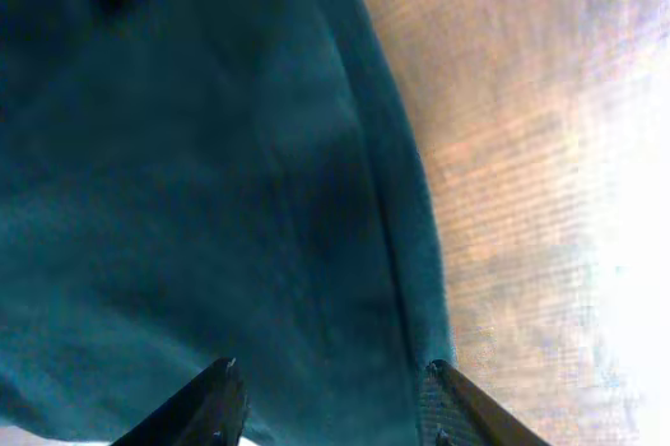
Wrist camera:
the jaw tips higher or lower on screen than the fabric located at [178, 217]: lower
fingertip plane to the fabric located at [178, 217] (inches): 1.5
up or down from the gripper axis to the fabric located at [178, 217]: up
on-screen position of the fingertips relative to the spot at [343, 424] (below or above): above
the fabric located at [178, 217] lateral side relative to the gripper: left
